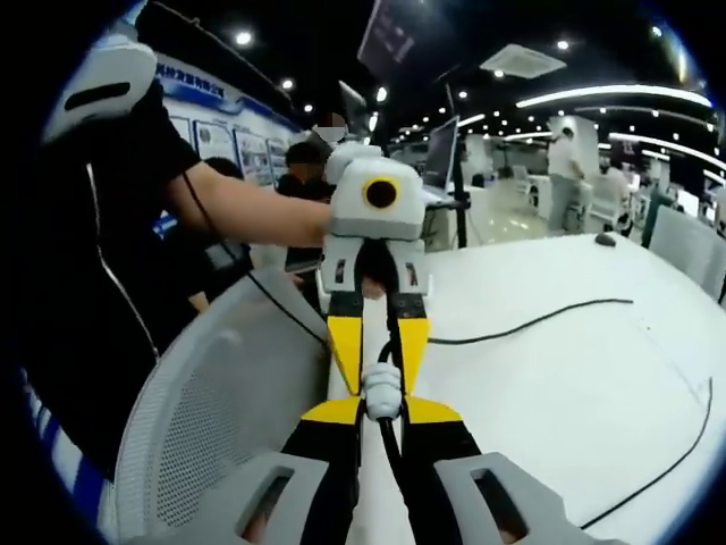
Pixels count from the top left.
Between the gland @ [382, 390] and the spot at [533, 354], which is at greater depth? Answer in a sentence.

Of the two, the gland @ [382, 390] and the spot at [533, 354], the farther is the spot at [533, 354].

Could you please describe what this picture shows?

A fisheye view of a busy indoor workspace shows yellow-tipped gripper jaws at a small white cable fitting beside a white table, with a person in black on the left and other people in the background.

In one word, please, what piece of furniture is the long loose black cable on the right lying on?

Table

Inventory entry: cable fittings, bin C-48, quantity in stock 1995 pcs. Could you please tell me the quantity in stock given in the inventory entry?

The quantity in stock is 1995 pcs.

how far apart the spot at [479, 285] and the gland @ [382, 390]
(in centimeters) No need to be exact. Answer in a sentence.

Measured in 3D, the distance from the spot at [479, 285] to the gland @ [382, 390] is 44 centimetres.

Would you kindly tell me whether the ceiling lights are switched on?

Yes, they are on.

